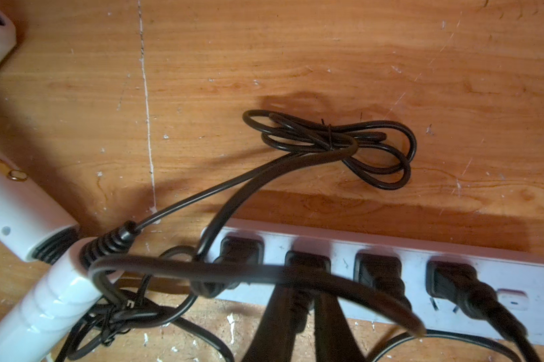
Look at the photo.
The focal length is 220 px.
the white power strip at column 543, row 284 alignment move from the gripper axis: 0.139 metres to the right, then 0.031 metres down
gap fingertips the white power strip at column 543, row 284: 0.145 metres
